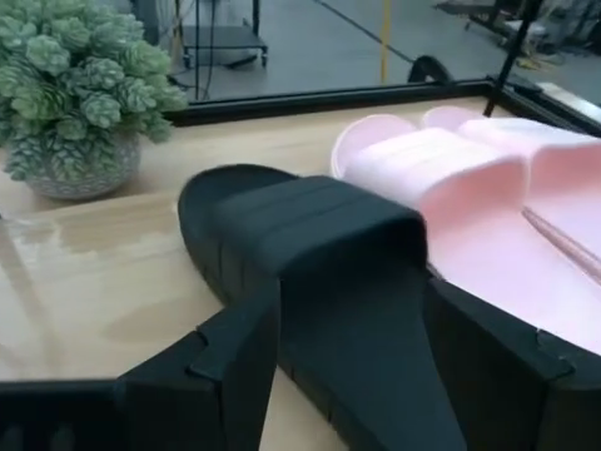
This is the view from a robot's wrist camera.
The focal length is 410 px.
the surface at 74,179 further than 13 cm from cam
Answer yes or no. Yes.
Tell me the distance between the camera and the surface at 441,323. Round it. 9 cm.
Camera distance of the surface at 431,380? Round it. 16 cm.
